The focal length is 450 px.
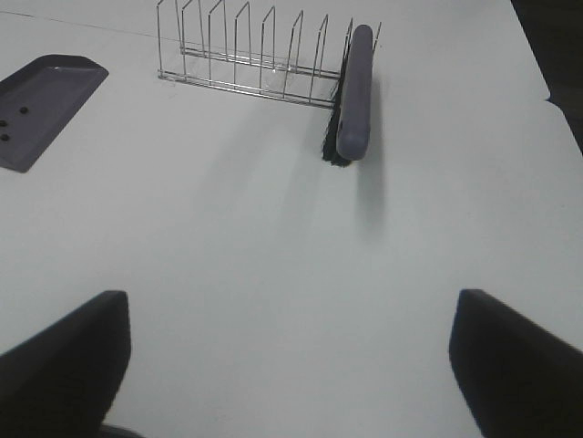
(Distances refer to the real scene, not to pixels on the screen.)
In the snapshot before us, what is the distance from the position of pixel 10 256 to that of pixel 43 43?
41.3 centimetres

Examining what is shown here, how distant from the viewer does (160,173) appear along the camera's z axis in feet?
1.709

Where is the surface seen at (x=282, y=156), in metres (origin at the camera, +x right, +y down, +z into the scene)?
(-0.011, -0.058, 0.564)

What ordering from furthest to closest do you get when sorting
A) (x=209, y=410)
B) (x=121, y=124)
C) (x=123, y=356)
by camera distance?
(x=121, y=124)
(x=209, y=410)
(x=123, y=356)

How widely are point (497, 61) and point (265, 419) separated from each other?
0.705 metres

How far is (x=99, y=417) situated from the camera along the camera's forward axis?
0.337 feet

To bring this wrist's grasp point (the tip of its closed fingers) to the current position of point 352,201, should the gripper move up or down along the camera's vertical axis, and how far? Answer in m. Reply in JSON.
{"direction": "up", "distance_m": 0.034}

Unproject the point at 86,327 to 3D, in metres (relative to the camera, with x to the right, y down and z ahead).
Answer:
(-0.043, 0.026, 0.096)

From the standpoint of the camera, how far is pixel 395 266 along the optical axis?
1.503ft

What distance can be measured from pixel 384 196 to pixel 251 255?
0.581 feet

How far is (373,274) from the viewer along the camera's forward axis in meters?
0.449

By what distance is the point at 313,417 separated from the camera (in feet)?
1.149

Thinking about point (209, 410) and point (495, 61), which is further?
point (495, 61)

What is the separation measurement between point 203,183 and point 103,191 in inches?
4.16

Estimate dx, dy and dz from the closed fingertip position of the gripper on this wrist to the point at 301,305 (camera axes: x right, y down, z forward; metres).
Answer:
(0.008, 0.062, 0.297)

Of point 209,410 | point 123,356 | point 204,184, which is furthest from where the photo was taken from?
point 204,184

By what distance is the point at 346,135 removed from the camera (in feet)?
1.236

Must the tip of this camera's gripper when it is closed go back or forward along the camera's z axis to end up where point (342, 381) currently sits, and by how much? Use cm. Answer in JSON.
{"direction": "forward", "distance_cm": 25.1}

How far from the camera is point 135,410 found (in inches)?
13.49

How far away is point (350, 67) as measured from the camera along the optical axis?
0.503m

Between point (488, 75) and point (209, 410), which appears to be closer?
point (209, 410)

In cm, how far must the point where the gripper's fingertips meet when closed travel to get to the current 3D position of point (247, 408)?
26.4

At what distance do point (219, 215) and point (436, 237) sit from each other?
0.233 metres

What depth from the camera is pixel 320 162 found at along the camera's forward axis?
56.2 cm

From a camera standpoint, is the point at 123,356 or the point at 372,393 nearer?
the point at 123,356

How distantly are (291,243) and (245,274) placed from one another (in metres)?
0.060

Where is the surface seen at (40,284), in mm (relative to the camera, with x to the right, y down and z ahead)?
(-223, 71, 408)
